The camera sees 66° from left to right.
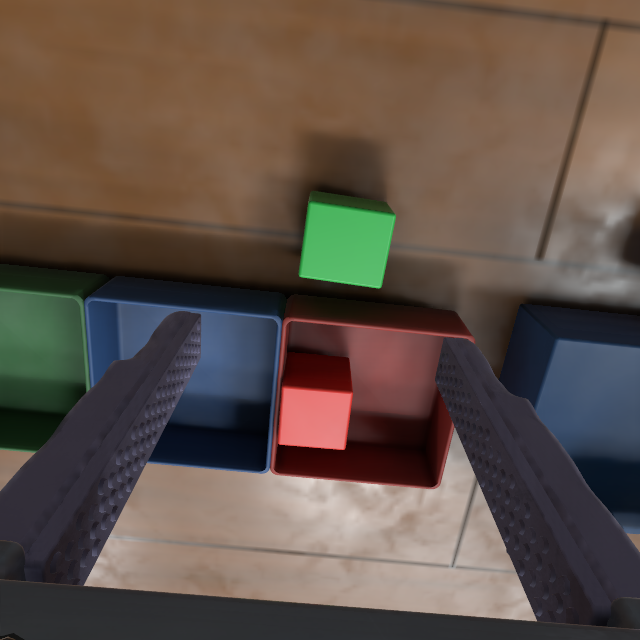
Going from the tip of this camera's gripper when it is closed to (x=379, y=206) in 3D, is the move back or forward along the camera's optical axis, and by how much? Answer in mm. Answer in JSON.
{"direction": "forward", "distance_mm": 123}

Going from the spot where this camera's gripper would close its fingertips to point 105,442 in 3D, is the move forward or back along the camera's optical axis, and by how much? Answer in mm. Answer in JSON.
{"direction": "back", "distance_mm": 71}

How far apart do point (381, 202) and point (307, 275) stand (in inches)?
2.72

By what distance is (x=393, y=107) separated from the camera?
295 millimetres

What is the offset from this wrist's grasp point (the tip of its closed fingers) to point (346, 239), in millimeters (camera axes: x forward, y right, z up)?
(112, 15, 55)

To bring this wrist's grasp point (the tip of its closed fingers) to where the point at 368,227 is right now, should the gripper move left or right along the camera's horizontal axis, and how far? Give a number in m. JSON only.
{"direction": "right", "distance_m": 0.027}

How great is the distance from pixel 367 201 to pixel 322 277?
0.188 feet

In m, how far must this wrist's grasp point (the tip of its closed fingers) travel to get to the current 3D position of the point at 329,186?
0.173

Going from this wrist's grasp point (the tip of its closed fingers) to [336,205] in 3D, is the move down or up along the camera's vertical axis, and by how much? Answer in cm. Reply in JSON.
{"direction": "up", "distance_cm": 7.3}

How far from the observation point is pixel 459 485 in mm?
401

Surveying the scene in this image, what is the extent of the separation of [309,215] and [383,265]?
0.051 metres

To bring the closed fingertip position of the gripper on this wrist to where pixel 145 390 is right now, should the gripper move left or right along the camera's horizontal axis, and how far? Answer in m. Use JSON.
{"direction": "left", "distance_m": 0.042}

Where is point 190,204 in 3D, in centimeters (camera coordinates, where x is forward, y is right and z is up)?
(31.8, -8.4, 7.5)

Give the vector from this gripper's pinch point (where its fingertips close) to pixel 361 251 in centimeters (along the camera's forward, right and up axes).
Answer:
(11.5, 2.3, 4.9)

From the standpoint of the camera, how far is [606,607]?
7.4 centimetres

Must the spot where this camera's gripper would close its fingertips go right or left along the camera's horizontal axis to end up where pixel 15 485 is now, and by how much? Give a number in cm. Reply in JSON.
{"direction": "left", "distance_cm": 5.2}

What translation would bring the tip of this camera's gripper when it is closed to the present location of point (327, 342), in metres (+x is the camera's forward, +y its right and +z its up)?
(0.183, 0.005, -0.007)

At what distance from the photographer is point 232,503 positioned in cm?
41.0

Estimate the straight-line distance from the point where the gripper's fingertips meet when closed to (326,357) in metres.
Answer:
0.181

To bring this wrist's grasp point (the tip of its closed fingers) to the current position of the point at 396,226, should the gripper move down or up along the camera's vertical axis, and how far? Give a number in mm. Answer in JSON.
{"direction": "up", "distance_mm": 70}
